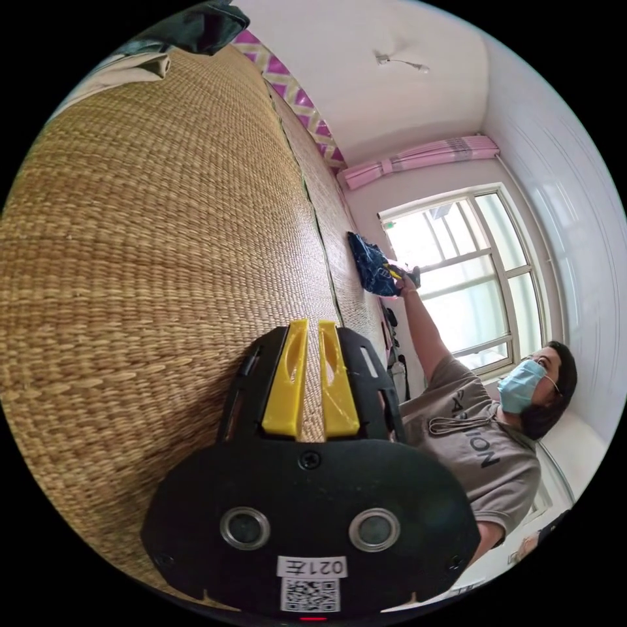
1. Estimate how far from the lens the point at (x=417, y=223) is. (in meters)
around 1.611 meters
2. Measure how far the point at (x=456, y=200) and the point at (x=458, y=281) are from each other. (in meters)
around 0.891 meters
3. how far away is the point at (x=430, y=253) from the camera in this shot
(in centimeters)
around 159.8 centimeters
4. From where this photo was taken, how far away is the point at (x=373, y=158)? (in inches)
around 58.7 inches
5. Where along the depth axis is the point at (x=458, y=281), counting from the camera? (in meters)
around 1.520 meters
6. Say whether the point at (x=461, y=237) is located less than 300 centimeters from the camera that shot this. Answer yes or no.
yes
